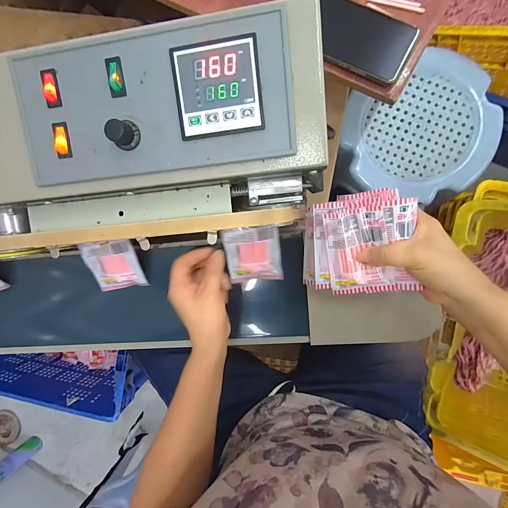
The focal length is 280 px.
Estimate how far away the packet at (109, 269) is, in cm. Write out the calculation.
Edge pixels: (78, 246), (148, 284)
Real size ≈ 10.6 cm
Apparent size = √((148 − 78)² + (284 − 246)²) = 80 px
Depth = focal length × real size ÷ apparent size = 280 × 10.6 ÷ 80 = 37.1 cm
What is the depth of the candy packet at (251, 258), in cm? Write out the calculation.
Edge pixels: (225, 256), (280, 251)
Real size ≈ 6.9 cm
Apparent size = √((280 − 225)² + (256 − 251)²) = 55 px
Depth = focal length × real size ÷ apparent size = 280 × 6.9 ÷ 55 = 35.1 cm
